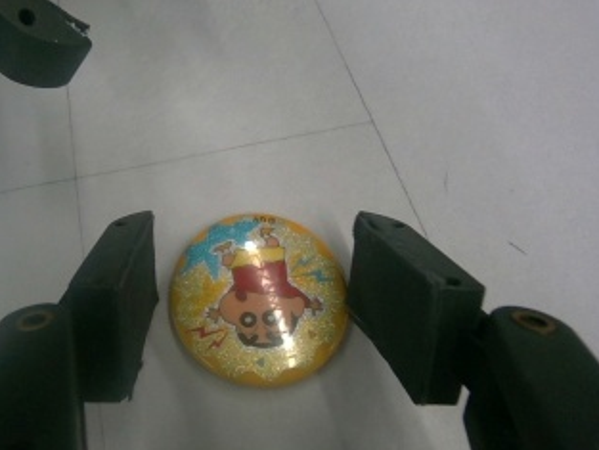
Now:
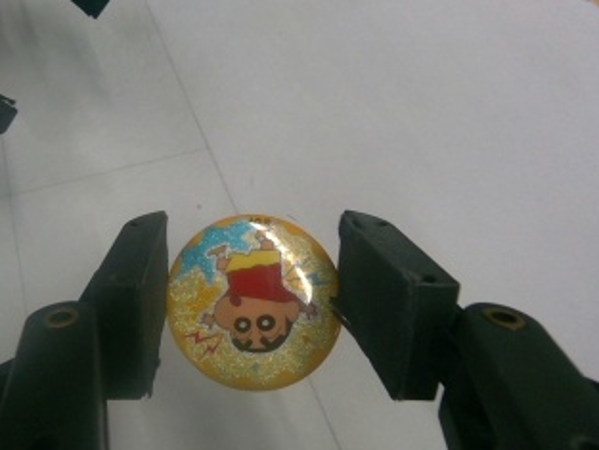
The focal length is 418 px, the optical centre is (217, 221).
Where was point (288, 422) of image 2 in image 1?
out of view
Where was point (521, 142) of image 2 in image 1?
out of view
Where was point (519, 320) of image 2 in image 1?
on the gripper
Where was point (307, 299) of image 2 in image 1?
moved
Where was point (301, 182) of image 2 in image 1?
[528, 186]
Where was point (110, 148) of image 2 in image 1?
[222, 115]
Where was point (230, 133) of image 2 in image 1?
[406, 98]
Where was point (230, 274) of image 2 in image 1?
moved
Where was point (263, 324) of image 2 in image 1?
moved
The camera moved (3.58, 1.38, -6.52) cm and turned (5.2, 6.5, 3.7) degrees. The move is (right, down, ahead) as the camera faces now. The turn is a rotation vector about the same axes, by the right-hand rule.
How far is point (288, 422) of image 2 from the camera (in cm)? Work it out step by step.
Match in image 1: out of view, so can't triangulate
Depth by eye ≈ 14.3 cm
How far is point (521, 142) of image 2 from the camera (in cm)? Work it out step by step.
Match in image 1: out of view, so can't triangulate
Depth by eye ≈ 21.6 cm
